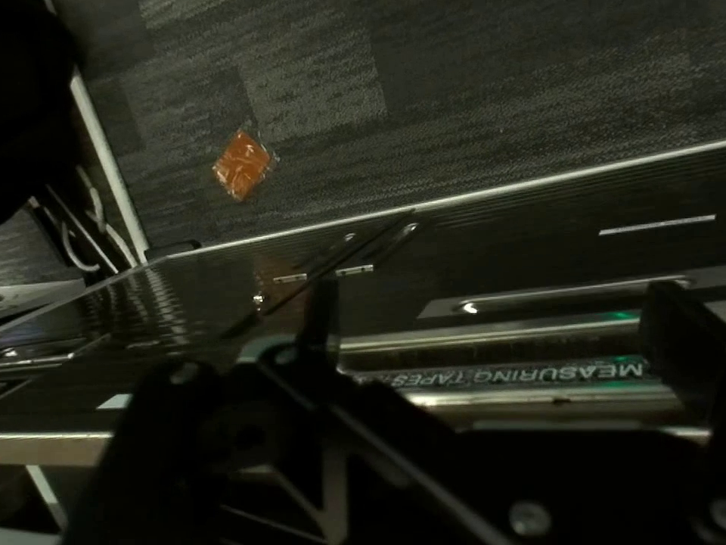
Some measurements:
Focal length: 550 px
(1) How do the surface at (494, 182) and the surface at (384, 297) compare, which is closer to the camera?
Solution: surface at (384, 297)
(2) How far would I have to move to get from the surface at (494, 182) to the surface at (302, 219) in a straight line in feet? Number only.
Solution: 1.5
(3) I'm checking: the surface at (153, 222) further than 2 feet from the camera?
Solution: Yes.
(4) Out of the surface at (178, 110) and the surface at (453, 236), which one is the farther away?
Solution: surface at (178, 110)
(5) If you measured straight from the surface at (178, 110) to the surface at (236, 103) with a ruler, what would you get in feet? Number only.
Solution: 0.6
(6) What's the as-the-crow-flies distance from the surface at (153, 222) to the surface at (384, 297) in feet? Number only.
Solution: 3.9
